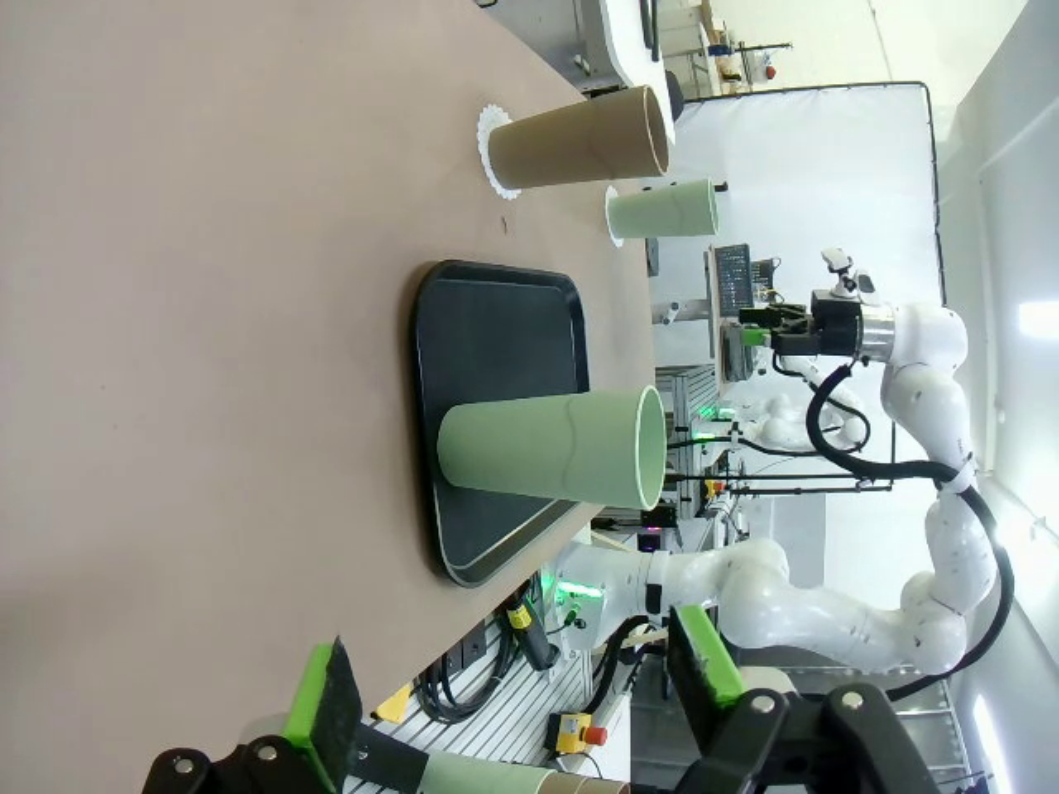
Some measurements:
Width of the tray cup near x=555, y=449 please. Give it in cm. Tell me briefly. Somewhere near 7.2 cm.
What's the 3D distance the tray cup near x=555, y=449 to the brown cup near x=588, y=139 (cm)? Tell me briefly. Approximately 27.9 cm.
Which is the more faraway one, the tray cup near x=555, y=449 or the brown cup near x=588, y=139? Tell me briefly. It's the brown cup.
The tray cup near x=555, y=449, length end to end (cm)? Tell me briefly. Around 17.4 cm, longest side.
